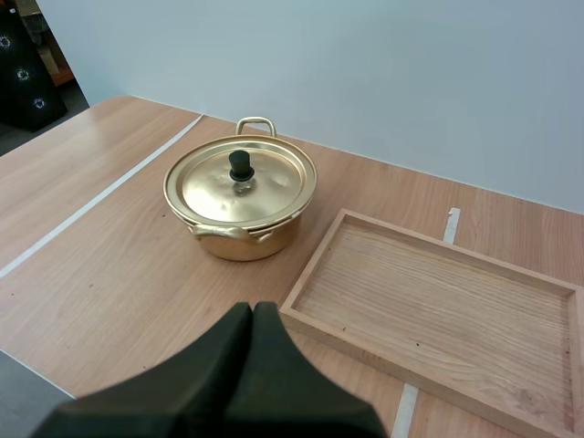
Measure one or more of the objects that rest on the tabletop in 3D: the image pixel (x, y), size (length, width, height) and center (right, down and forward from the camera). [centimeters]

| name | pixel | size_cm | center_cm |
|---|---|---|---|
| gold pot with lid | [243, 198] | [16.4, 16.4, 10.0] | [-5.6, -2.9, 41.4] |

